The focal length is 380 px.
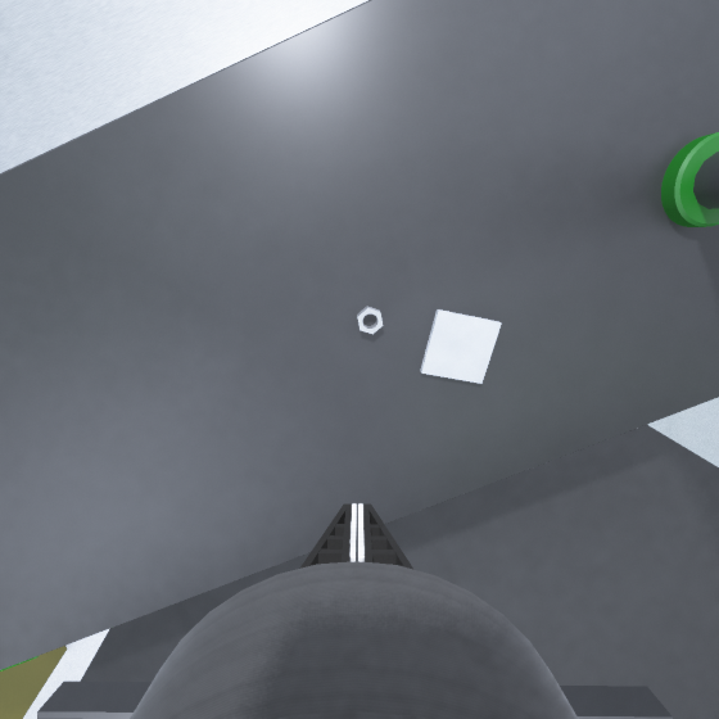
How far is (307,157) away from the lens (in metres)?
0.369

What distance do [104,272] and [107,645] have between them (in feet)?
3.414

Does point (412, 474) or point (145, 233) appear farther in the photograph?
point (412, 474)

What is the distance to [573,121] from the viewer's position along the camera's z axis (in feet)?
1.230

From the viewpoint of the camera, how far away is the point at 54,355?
0.413 meters

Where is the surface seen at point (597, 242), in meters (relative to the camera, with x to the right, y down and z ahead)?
(0.261, -0.129, 0.414)

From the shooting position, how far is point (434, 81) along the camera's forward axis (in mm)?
356

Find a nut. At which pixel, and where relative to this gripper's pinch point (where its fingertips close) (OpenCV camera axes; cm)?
(375, 325), offset (1.8, -9.4, 28.2)

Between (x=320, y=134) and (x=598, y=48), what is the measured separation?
275 mm

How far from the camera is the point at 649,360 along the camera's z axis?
18.22 inches

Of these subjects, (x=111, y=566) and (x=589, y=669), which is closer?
(x=111, y=566)

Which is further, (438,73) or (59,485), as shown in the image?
(59,485)

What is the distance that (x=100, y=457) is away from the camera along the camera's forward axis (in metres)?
0.455

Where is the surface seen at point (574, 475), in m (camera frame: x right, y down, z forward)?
(0.486, 0.262, 0.853)

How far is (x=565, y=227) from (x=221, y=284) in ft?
1.226

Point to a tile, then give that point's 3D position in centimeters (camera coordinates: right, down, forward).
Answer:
(460, 346), at (11.5, -1.5, 43.3)

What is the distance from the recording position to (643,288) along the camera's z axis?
0.434 metres

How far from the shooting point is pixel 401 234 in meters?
0.397

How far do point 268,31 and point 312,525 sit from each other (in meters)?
1.066
